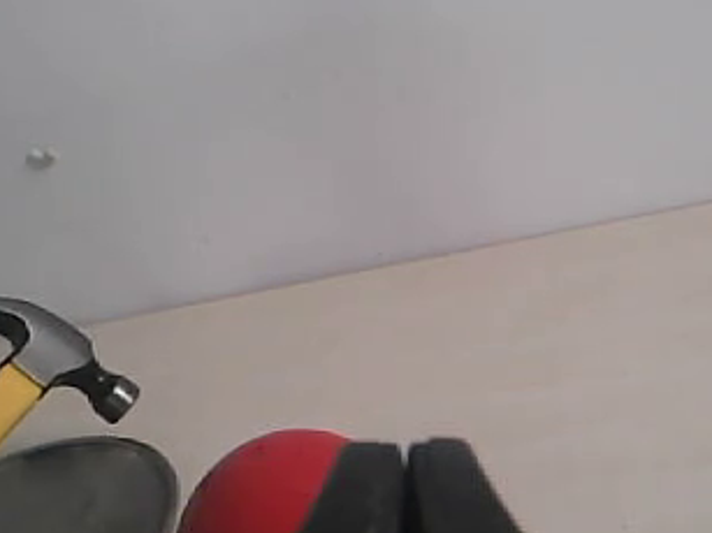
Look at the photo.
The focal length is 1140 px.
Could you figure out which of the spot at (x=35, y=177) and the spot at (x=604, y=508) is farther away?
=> The spot at (x=35, y=177)
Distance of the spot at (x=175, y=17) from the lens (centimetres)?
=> 66.6 cm
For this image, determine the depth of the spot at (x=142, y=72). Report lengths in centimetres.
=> 69.1 cm
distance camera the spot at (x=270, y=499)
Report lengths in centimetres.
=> 41.6 cm
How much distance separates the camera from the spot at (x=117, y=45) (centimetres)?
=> 68.4 cm
